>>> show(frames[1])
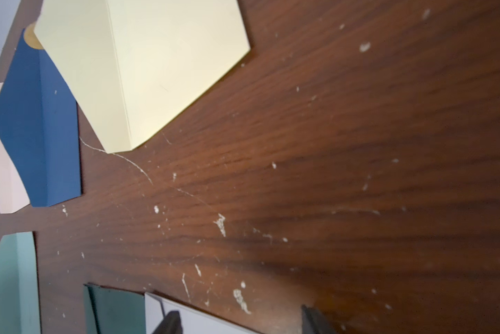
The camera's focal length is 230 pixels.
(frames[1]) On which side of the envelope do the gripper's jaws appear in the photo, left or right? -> right
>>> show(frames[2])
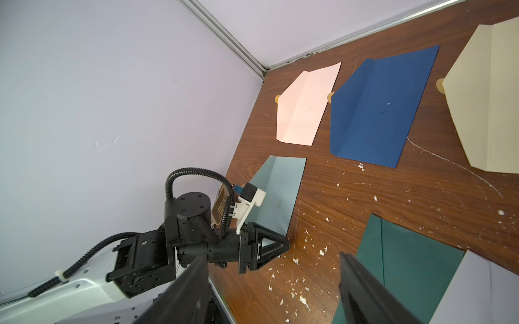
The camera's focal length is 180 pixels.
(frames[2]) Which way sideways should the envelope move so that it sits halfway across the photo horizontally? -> left
